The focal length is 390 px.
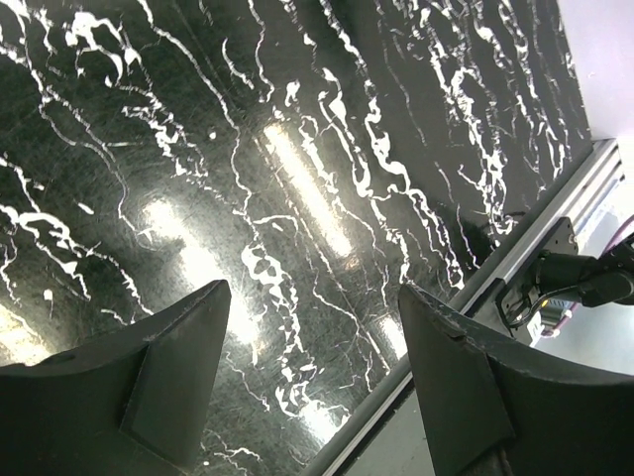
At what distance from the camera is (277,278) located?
0.330 metres

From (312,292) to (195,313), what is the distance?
0.244 m

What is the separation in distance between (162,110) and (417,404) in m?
0.384

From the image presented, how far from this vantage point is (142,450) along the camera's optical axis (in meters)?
0.077

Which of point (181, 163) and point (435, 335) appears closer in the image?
point (435, 335)

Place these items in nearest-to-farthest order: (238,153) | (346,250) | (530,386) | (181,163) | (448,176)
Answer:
(530,386)
(181,163)
(238,153)
(346,250)
(448,176)

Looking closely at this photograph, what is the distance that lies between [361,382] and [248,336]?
0.136 meters

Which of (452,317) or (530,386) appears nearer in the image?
(530,386)

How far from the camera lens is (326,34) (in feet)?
1.120

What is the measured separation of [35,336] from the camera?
0.791ft

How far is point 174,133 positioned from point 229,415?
0.737 feet

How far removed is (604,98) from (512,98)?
10.10 inches

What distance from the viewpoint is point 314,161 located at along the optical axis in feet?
1.124

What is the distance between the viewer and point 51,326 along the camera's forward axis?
0.245 m

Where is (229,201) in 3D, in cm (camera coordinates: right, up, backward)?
(-7.0, 3.1, -30.4)

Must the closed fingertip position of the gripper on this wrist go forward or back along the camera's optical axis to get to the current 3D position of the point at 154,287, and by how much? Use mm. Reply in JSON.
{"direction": "forward", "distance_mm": 128}

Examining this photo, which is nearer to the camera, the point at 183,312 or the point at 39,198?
the point at 183,312

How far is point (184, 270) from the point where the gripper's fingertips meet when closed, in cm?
17.0

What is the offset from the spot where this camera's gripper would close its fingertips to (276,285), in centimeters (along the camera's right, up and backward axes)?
(-3.4, -1.8, -18.0)

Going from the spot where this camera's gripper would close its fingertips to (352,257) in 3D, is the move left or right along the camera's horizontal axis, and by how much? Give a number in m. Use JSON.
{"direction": "right", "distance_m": 0.034}

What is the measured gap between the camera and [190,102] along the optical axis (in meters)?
0.284

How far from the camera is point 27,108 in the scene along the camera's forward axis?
23.3 cm

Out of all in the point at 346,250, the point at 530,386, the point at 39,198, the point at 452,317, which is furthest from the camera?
the point at 346,250

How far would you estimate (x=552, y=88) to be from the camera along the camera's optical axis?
54.2 centimetres

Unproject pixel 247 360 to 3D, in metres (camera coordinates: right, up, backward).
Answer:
(-0.059, -0.098, -0.319)

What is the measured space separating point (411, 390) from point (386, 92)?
1.041 ft

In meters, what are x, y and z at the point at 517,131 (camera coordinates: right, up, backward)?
(0.261, 0.145, -0.503)
